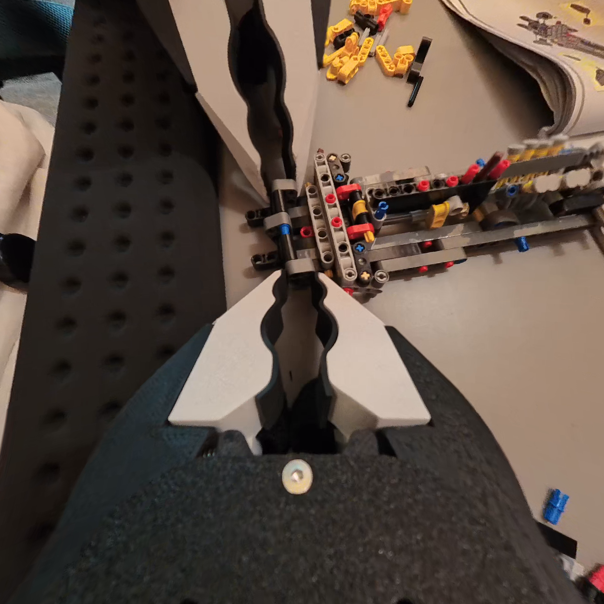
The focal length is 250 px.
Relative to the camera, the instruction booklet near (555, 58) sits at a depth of 177 mm.
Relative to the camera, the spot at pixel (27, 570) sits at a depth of 98 mm.
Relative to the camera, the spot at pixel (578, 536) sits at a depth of 124 mm.
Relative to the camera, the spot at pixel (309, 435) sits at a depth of 134 mm.
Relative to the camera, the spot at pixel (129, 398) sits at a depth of 118 mm.
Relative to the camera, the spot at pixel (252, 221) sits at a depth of 160 mm.
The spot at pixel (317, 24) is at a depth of 126 mm.
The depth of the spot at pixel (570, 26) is 224 mm.
